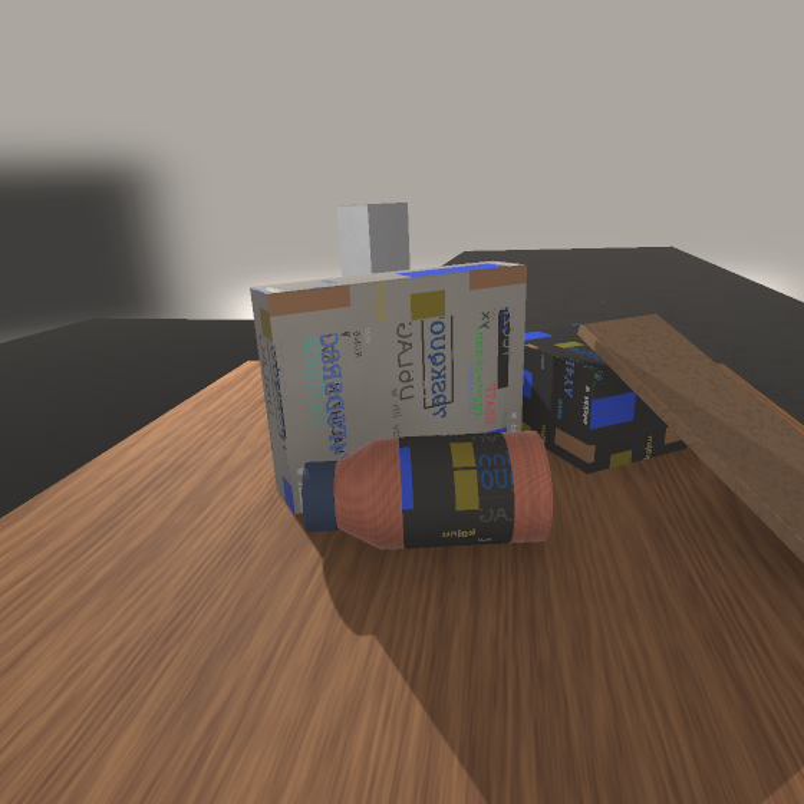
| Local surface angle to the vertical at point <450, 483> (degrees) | 35 |
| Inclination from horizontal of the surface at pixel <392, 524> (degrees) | 87 |
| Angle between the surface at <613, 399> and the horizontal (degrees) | 90 |
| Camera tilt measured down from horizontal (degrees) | 20 |
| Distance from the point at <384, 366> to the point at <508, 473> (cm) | 9 |
